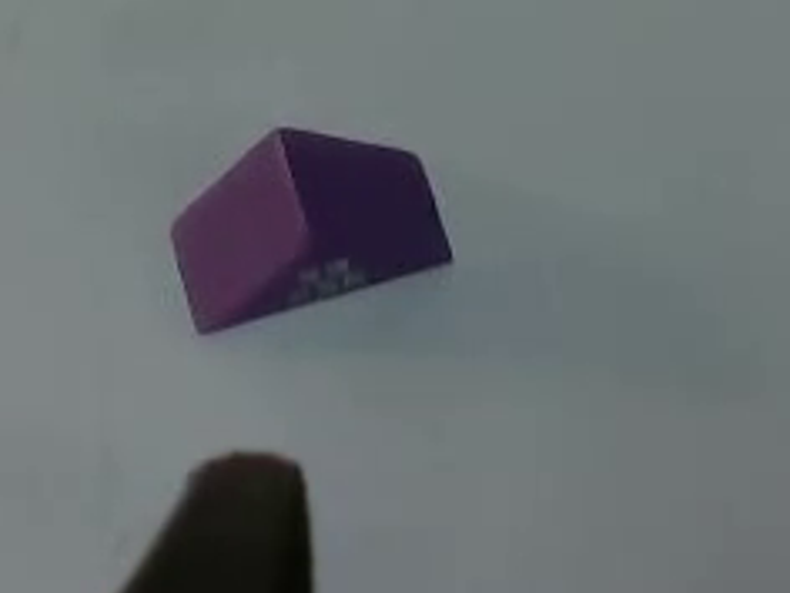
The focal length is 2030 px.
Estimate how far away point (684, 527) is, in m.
0.417
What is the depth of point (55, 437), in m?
0.435
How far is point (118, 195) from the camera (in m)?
0.466
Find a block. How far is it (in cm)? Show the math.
Location: (316, 216)
Opposite edges: (174, 251), (428, 178)
Span in the image = sqrt((428 - 174)^2 + (251 - 178)^2) = 264 px
Actual span: about 5.9 cm
Distance from the camera = focal length * actual span / span in the image = 2030 * 5.9 / 264 = 45.4 cm
